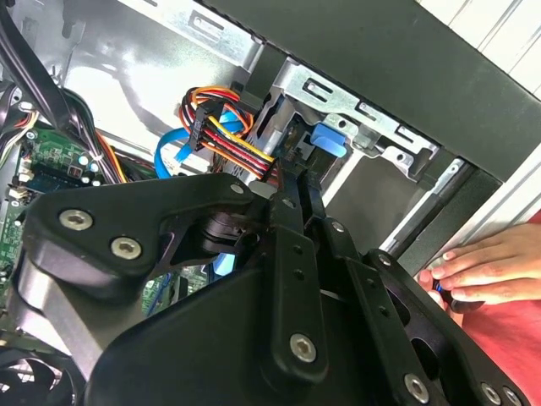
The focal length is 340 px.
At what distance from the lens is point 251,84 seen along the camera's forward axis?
12.7 centimetres

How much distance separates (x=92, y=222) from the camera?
2.94 inches

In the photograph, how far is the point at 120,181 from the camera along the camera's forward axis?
0.808ft

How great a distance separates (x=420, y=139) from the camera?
148 millimetres

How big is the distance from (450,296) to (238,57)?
407 millimetres

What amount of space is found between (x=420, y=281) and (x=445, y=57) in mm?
366

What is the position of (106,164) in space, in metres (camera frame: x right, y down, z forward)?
(-0.116, -0.026, 0.239)

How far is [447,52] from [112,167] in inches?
8.47

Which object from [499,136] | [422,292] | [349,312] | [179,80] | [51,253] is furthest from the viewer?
[179,80]

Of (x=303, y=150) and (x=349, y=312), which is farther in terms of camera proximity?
(x=303, y=150)

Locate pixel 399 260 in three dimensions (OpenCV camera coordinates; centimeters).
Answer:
(7.0, 3.2, 18.0)

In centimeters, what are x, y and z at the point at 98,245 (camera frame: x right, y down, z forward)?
(-3.6, 1.0, 7.0)

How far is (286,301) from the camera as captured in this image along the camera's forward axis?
75mm

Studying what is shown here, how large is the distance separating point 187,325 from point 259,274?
26 mm

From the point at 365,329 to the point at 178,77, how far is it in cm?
26.4

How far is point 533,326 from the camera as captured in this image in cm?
51.5

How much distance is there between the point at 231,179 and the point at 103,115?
0.741 ft

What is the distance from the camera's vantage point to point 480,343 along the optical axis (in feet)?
1.94

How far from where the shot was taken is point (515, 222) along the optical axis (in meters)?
0.42

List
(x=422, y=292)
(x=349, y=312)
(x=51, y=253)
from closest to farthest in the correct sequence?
(x=51, y=253), (x=349, y=312), (x=422, y=292)

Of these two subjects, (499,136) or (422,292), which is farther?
(499,136)

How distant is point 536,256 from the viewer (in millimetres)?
374

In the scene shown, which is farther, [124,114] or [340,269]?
[124,114]
